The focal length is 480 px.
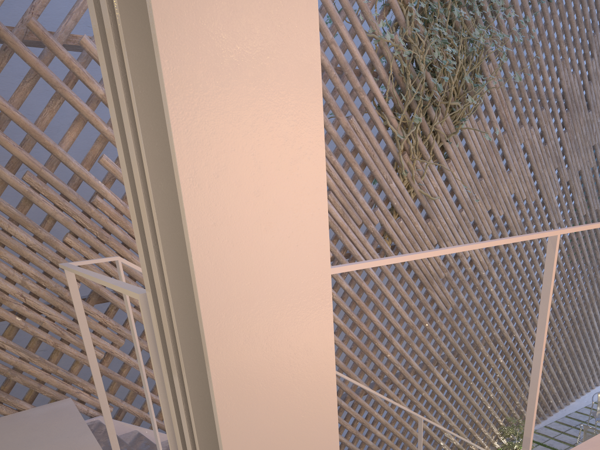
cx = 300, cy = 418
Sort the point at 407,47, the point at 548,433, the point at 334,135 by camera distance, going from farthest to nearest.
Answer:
the point at 548,433 > the point at 407,47 > the point at 334,135

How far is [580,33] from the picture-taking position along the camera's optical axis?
307 cm

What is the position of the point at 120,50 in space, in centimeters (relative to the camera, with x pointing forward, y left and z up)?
(43, 16, 33)

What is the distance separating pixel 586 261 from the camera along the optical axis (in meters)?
4.01

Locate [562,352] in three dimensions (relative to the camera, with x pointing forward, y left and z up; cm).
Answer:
(431, -235, 59)

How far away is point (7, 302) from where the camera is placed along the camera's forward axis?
1.50 m

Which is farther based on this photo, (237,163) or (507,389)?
(507,389)

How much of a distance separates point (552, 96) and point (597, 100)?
656mm

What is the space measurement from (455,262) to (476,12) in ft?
3.86

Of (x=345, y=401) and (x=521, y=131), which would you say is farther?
(x=521, y=131)

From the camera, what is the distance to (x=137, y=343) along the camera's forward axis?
3.96 ft

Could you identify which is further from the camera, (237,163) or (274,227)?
(274,227)

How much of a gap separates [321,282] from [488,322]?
3.12 meters

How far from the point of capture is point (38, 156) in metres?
2.75

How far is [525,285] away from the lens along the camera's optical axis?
138 inches

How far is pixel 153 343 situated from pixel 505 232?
3156mm

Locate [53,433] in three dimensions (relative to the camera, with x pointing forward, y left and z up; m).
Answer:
(1.42, 0.73, -0.04)

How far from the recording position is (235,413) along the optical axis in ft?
1.62

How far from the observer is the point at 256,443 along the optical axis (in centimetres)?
52

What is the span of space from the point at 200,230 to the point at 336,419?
0.85ft

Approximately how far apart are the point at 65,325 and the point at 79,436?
46cm

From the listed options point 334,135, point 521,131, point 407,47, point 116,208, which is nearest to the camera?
point 116,208

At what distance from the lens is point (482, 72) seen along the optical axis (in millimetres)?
2689
